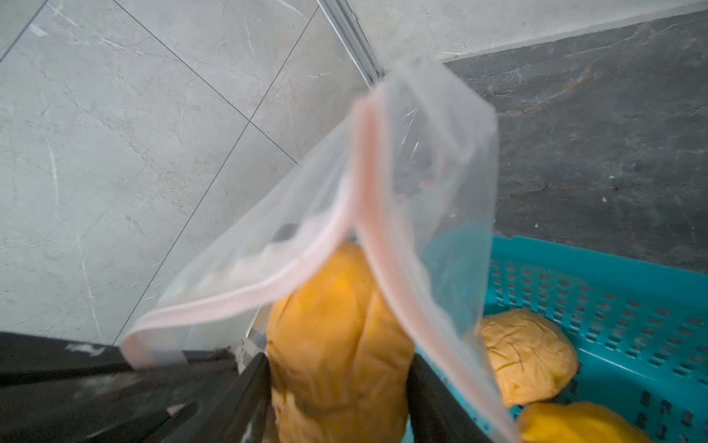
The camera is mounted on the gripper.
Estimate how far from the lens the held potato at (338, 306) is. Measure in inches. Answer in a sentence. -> The range from the camera to the held potato at (338, 306) is 3.2 inches.
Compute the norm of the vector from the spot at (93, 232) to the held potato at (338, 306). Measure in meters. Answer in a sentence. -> The spot at (93, 232) and the held potato at (338, 306) are 0.464 meters apart.
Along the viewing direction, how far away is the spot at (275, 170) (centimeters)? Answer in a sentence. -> From the lens, the spot at (275, 170) is about 51.7 centimeters away.
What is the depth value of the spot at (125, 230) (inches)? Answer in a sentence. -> From the viewpoint of this photo, the spot at (125, 230) is 15.3 inches away.
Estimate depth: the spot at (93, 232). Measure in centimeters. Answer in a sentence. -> The estimated depth of the spot at (93, 232) from the camera is 36.7 centimeters.
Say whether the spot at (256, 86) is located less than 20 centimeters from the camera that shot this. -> No.
